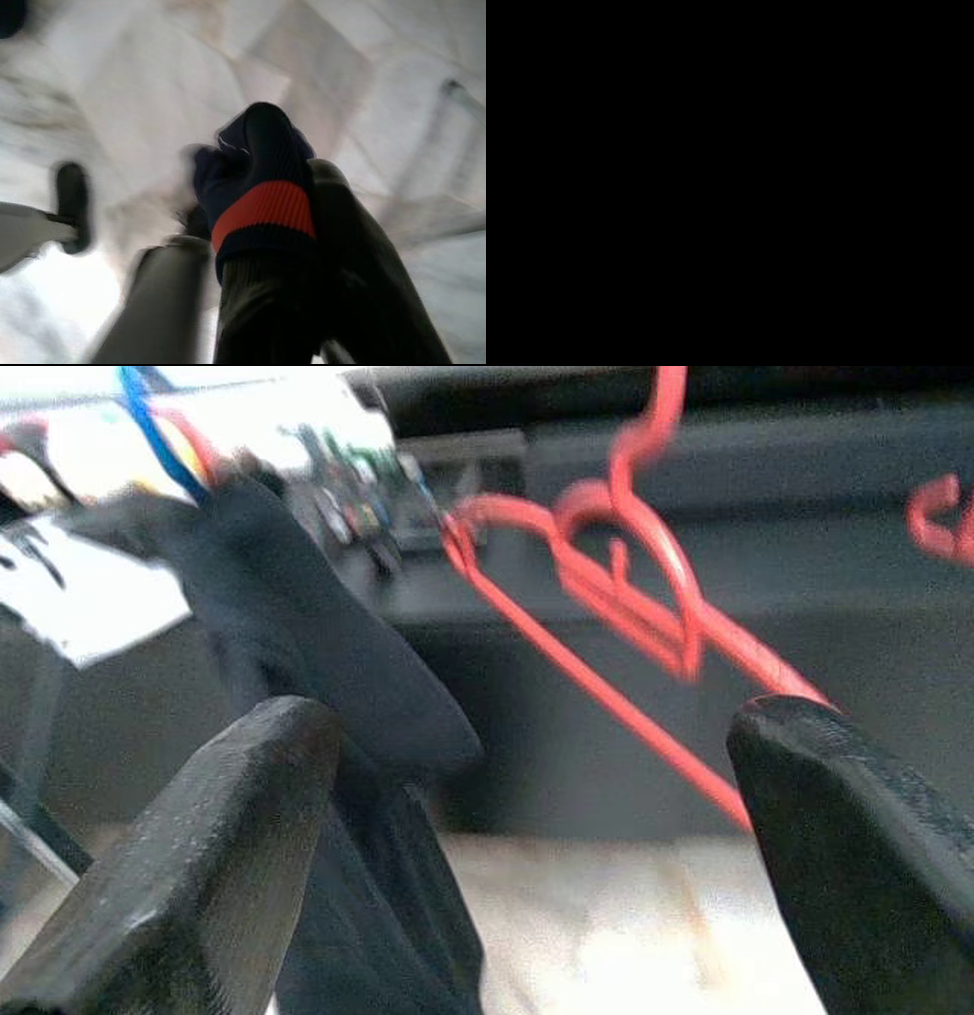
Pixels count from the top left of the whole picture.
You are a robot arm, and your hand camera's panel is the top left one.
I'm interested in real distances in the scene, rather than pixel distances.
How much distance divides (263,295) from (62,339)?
80.9cm

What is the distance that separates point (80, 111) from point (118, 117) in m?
0.08

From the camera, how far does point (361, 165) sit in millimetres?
684

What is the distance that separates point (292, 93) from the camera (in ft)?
2.14

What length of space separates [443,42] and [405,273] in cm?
91.8

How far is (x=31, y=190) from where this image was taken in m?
0.64

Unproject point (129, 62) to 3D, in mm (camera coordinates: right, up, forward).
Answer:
(-229, 238, 619)

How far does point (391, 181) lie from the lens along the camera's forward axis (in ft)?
2.27

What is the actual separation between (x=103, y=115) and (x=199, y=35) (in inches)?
10.13

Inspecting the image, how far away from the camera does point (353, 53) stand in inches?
26.08

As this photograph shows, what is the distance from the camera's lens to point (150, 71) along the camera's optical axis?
0.62m

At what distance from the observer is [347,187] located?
0.07 m

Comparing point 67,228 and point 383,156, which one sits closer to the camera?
point 67,228

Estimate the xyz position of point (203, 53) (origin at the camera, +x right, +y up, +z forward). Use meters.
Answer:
(-0.082, 0.256, 0.628)

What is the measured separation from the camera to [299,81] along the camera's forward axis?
2.129 ft
